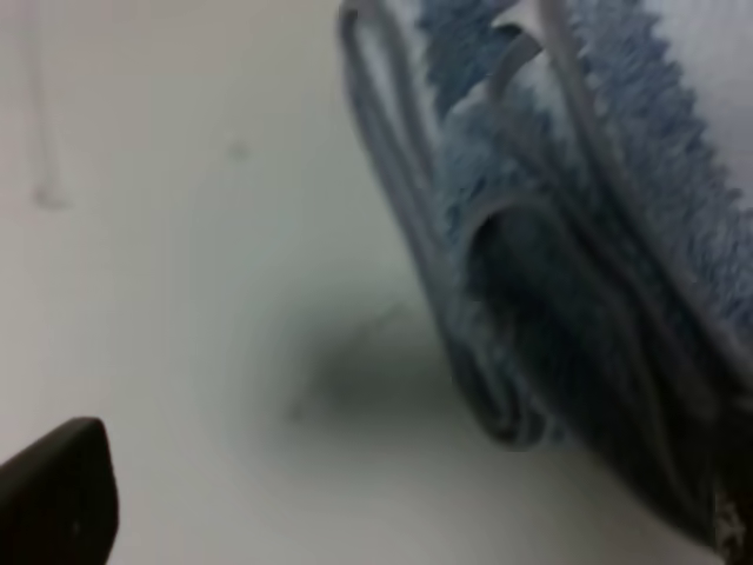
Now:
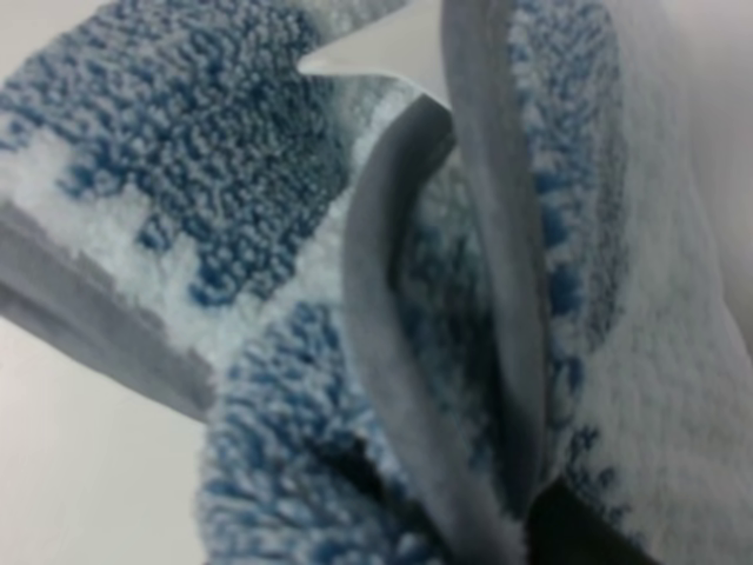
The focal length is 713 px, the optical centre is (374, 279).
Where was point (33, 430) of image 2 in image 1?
[132, 233]
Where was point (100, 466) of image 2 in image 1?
[190, 272]
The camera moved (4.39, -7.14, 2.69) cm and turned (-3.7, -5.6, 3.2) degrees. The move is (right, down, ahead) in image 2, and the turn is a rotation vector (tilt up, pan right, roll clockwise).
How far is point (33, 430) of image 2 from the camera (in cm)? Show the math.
In image 1: (132, 233)
Lens distortion: small
Without the rotation = (132, 233) rotated by (3.7, 5.6, -3.2) degrees = (203, 200)
Disparity in y = 200 - 430 = -230 px
Pixels from centre = 200 - 279 = -79 px
Depth = (focal length × move down - pixels from centre × move ahead) / disparity = (713 × (-7.14) - (-79) × 2.69) / (-230) = (-5090.82 - (-212.51)) / (-230) = -4878.31 / (-230) = 21.2 cm
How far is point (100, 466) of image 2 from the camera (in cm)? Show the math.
In image 1: (190, 272)
Lens distortion: small
Without the rotation = (190, 272) rotated by (3.7, 5.6, -3.2) degrees = (261, 235)
Disparity in y = 235 - 466 = -231 px
Pixels from centre = 235 - 279 = -44 px
Depth = (focal length × move down - pixels from centre × move ahead) / disparity = (713 × (-7.14) - (-44) × 2.69) / (-231) = (-5090.82 - (-118.36)) / (-231) = -4972.46 / (-231) = 21.5 cm
